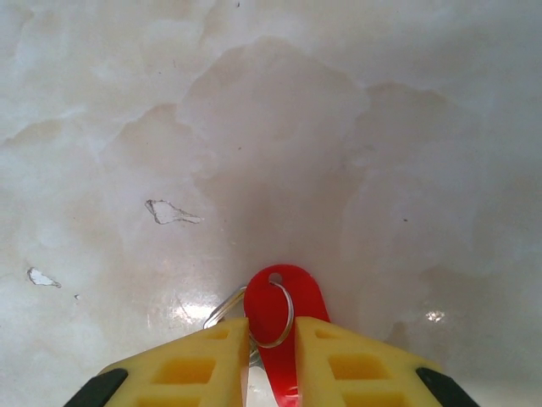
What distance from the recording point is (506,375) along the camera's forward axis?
90 millimetres

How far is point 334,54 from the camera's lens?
0.271 feet

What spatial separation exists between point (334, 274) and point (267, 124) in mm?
45

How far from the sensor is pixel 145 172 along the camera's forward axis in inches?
3.80

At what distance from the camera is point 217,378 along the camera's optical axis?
0.061 metres

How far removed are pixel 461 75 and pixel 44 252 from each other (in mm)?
131

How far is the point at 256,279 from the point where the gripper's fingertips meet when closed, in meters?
0.016

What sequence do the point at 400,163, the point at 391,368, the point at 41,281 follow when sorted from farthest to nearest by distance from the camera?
the point at 41,281 > the point at 400,163 > the point at 391,368

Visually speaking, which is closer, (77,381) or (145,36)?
(145,36)

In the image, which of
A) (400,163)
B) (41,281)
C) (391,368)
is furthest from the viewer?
(41,281)

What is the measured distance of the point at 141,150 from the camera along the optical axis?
96 millimetres

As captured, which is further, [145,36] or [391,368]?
[145,36]

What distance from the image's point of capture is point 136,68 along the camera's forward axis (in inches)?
3.60

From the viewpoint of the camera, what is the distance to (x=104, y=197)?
0.100 metres

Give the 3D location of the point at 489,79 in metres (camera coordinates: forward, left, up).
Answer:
(0.078, -0.052, 0.030)

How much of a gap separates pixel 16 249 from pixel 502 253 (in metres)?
0.146

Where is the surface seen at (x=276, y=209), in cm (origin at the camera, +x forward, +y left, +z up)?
(9.2, -0.1, -0.1)

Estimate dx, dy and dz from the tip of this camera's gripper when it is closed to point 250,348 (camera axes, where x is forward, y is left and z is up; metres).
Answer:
(0.005, 0.007, -0.007)

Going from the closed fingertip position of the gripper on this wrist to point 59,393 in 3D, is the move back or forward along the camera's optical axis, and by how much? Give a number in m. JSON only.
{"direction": "forward", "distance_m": 0.024}

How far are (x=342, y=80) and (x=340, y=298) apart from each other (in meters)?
0.058

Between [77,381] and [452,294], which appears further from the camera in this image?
[77,381]

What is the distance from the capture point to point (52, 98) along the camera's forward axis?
0.097m

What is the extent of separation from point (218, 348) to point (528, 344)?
82mm

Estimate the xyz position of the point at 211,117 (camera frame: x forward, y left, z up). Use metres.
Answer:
(0.091, 0.016, 0.024)

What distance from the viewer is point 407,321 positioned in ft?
0.301

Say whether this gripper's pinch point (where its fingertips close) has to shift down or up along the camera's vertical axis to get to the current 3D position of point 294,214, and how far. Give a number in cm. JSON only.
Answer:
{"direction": "up", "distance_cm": 3.3}

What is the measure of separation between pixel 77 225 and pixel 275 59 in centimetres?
7.8
